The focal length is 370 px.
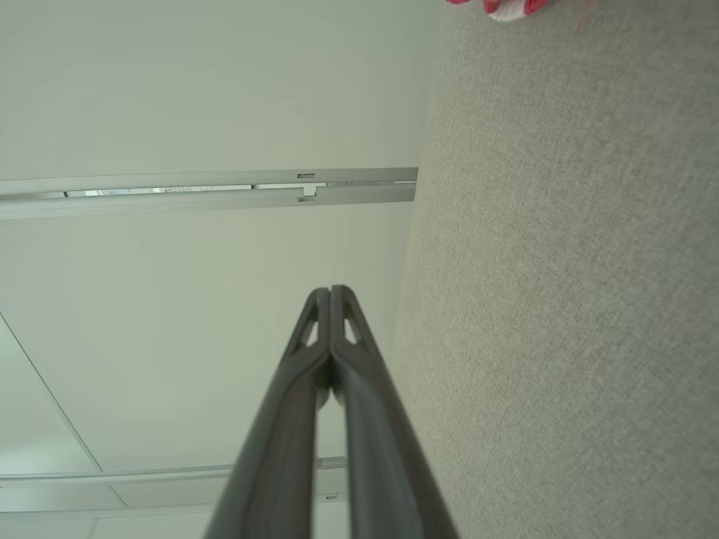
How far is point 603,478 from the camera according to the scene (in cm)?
17.5

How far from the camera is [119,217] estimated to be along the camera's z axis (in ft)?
2.235

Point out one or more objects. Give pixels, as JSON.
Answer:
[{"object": "garment", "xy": [507, 6]}]

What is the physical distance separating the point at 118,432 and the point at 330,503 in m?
0.694

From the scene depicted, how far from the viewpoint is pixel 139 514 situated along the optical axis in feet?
3.957

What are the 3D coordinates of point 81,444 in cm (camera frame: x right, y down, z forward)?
(-78.9, 50.1, 96.8)

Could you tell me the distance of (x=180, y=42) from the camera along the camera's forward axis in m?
0.563

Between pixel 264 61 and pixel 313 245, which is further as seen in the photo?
pixel 313 245

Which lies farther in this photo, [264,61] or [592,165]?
[264,61]

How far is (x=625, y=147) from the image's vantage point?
153mm

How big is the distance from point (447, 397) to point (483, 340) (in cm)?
9.5

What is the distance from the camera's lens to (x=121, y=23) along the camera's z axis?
53.1 cm

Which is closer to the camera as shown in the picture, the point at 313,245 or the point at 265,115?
the point at 265,115

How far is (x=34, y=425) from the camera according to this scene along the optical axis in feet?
2.946

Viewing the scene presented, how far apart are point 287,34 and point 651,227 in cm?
62.0

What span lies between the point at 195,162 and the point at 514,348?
64.0cm

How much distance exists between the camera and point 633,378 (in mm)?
157

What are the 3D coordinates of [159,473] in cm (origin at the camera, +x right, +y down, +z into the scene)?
(-62.1, 64.2, 109.6)
